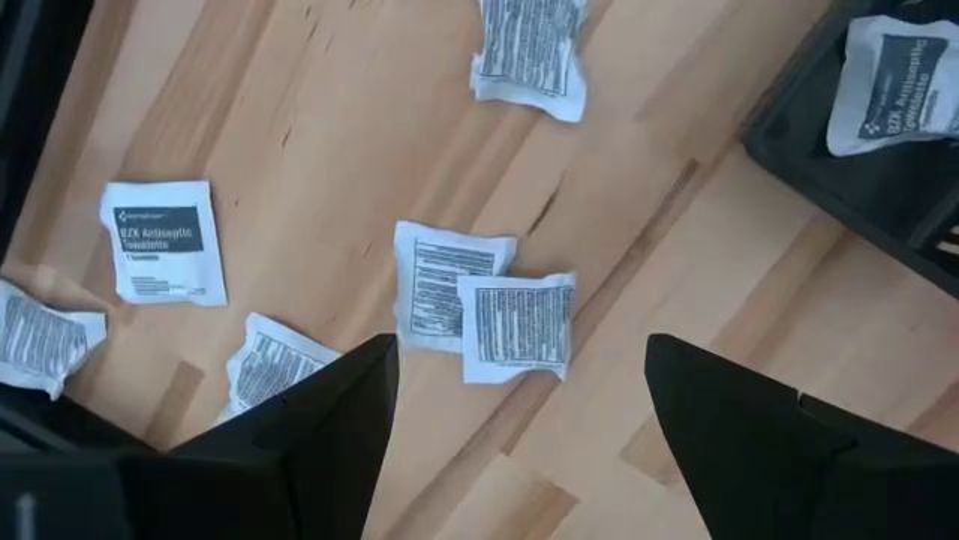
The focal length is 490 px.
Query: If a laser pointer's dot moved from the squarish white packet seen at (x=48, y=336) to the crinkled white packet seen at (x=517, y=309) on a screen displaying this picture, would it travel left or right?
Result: right
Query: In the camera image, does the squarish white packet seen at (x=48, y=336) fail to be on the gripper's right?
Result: yes
